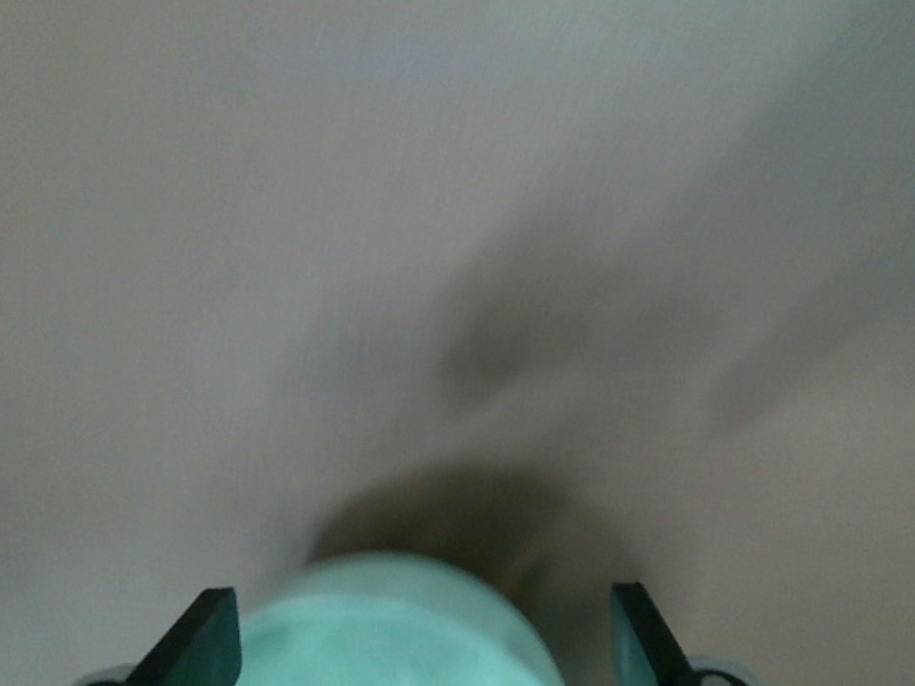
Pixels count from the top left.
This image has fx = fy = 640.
Q1. How far forward, along the gripper's axis, is the green bowl at column 417, row 678 from the tips of the jaws?
A1. Approx. 6.9 cm

Q2. Need the left-right offset of the green bowl at column 417, row 678 wrt the fingertips.
A2. Left 0.8 cm

